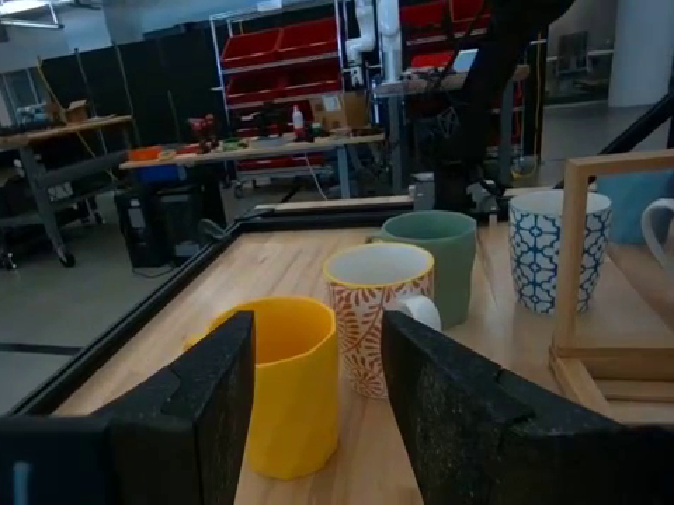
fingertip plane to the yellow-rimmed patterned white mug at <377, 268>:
9 in
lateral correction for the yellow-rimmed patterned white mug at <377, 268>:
right
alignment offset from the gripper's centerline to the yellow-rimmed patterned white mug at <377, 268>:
2 in right, 3 in down
